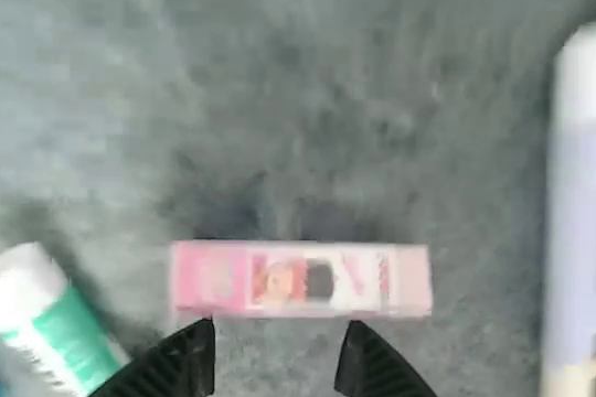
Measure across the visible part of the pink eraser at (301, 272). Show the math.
Actual size ≈ 1.7 cm
Edges: (301, 316), (302, 243)
Apparent size = √((302 − 301)² + (316 − 243)²) = 73 px
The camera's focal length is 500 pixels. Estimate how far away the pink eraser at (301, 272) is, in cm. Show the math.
Distance = focal length × actual size / apparent size = 500 × 1.7 / 73 = 11.6 cm
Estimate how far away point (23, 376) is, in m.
0.15
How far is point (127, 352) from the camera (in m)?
0.14
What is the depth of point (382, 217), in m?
0.12
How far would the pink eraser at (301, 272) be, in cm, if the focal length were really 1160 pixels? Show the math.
Distance = focal length × actual size / apparent size = 1160 × 1.7 / 73 = 27.0 cm
